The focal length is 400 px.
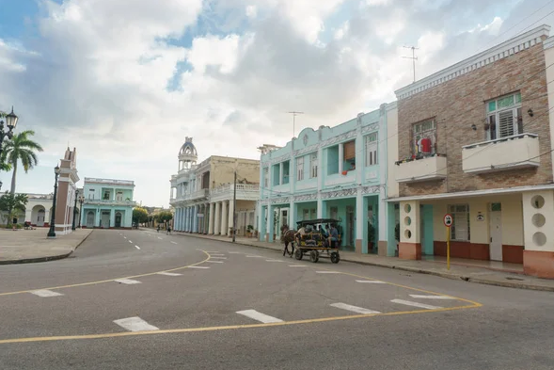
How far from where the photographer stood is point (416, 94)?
2140 centimetres

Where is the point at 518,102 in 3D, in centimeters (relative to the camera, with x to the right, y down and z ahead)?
(969, -332, 1616)

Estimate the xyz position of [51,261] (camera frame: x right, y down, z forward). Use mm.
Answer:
(-9173, 3097, 16435)

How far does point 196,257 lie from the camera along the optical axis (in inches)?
753

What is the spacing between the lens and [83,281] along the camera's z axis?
33.8 feet

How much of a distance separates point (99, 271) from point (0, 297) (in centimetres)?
485

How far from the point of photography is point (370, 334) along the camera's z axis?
598 centimetres

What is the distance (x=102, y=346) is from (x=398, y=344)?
12.7 ft

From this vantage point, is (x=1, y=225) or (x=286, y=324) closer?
(x=286, y=324)

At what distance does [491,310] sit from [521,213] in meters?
12.0

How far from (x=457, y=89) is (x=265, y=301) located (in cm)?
1534

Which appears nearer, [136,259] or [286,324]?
[286,324]

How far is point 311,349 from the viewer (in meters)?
5.17

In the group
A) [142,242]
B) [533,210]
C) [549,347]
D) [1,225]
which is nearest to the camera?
[549,347]

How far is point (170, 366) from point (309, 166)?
27.1m

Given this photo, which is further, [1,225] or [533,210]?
[1,225]

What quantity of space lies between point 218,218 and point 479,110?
40928 mm

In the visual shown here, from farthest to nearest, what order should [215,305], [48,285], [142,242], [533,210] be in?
[142,242]
[533,210]
[48,285]
[215,305]

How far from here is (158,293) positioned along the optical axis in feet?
29.1

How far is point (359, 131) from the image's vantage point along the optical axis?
25314 mm

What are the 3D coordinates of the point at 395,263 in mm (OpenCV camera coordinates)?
(5508, 3630, 18742)

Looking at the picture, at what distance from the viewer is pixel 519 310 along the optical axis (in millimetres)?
8385

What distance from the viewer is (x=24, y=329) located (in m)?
5.66
